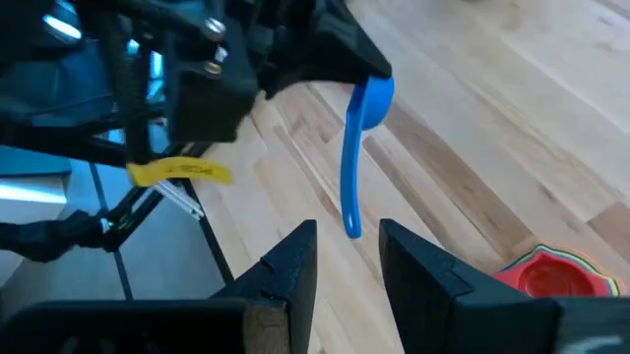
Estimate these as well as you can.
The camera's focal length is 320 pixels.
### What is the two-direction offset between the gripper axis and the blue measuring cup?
Right: 23 millimetres, up: 34 millimetres

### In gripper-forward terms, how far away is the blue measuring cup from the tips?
About 122 millimetres

